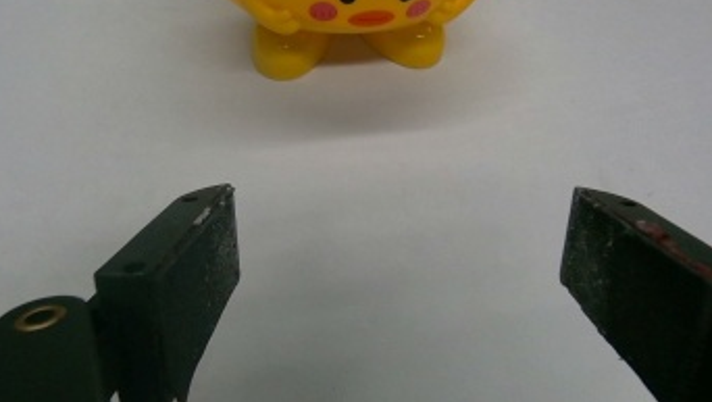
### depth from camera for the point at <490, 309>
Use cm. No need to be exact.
Roughly 15 centimetres from the viewpoint.

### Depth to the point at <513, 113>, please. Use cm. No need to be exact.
20 centimetres.

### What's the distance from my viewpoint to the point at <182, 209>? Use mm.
Around 85 millimetres.

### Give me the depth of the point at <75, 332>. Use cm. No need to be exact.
6 centimetres.

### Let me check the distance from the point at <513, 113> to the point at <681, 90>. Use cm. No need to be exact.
Estimated: 9 centimetres.

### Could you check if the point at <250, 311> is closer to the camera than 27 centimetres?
yes

